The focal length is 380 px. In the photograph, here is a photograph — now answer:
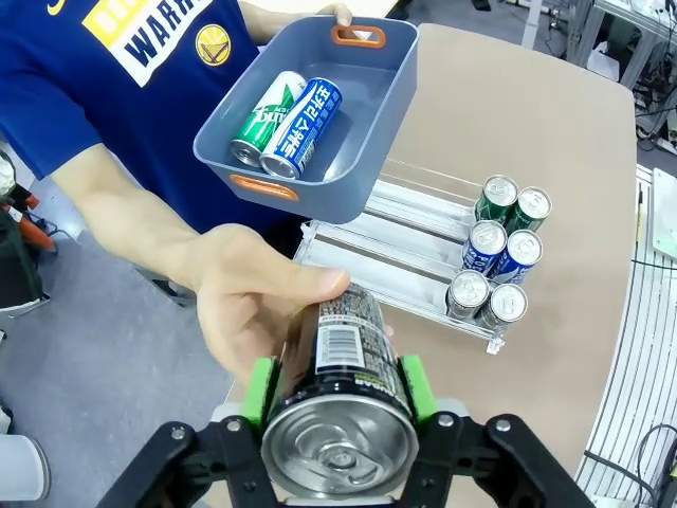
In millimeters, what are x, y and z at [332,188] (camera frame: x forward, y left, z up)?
(353, 7, 64)

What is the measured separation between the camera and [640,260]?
692 millimetres

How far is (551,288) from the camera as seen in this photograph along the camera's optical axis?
588 mm

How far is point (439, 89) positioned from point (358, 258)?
433 mm

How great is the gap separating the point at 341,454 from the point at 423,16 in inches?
106.59

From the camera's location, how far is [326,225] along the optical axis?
68.5cm

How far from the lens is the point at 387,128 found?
1.332 feet

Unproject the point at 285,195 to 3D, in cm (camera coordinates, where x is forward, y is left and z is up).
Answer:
(38.9, 5.7, 6.4)

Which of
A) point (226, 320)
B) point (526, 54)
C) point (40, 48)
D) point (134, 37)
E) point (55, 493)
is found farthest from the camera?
point (55, 493)

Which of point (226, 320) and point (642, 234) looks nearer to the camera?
point (226, 320)

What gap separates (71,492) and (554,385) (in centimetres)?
213.4

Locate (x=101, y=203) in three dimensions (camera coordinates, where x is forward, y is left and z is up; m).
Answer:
(0.374, 0.274, 0.061)

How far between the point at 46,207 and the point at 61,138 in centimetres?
238.7

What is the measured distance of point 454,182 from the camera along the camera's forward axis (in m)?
0.680

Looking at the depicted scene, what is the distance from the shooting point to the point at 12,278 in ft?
4.442

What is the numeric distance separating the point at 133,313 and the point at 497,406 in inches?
65.98

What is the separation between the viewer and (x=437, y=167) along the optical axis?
698mm

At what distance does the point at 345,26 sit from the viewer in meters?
0.447

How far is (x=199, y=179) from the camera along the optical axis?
1.800 ft

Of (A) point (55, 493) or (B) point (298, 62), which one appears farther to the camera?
(A) point (55, 493)

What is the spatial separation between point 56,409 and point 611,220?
2.376 meters

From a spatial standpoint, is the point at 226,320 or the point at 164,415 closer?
the point at 226,320

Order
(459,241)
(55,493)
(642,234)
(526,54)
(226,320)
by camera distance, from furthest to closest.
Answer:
1. (55,493)
2. (526,54)
3. (642,234)
4. (459,241)
5. (226,320)
